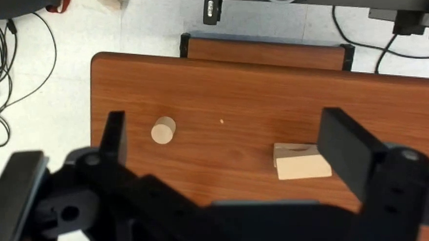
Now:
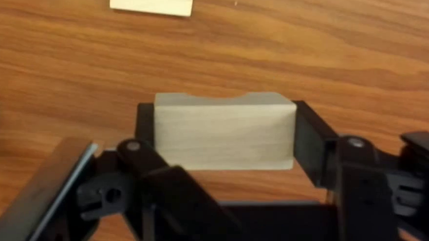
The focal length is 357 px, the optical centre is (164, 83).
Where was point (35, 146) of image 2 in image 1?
hidden
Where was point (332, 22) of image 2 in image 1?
hidden
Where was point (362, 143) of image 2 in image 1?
on the gripper
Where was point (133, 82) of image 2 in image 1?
hidden
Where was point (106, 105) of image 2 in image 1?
hidden
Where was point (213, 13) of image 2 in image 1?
hidden
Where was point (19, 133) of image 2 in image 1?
hidden
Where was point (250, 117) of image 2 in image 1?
out of view
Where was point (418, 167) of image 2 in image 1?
on the gripper
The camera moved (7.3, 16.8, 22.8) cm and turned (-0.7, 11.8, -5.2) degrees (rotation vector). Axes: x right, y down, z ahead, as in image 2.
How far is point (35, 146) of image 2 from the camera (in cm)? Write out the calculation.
Same point in image 1: hidden, so can't triangulate
Estimated depth: about 30.8 cm
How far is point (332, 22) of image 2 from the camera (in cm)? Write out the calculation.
Same point in image 1: hidden, so can't triangulate
Estimated depth: about 27.4 cm
